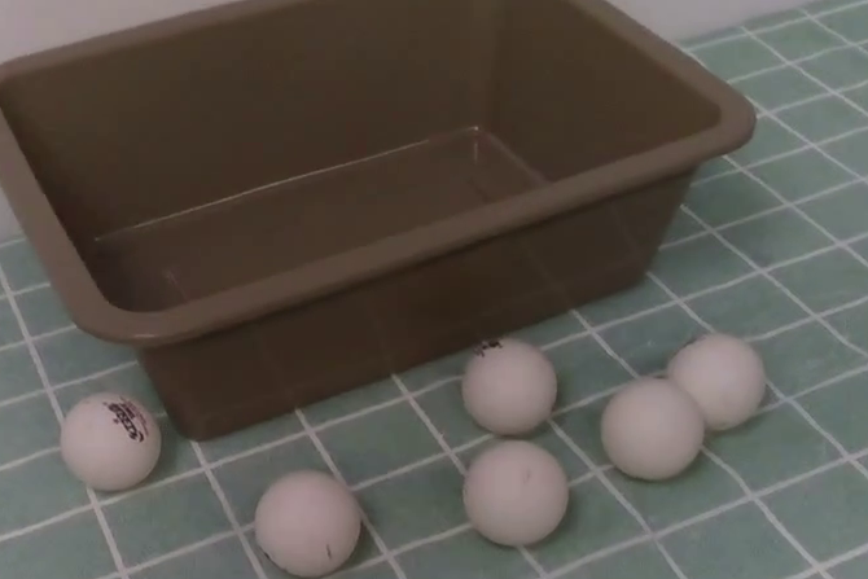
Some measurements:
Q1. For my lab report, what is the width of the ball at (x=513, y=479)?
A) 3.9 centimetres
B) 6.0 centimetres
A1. A

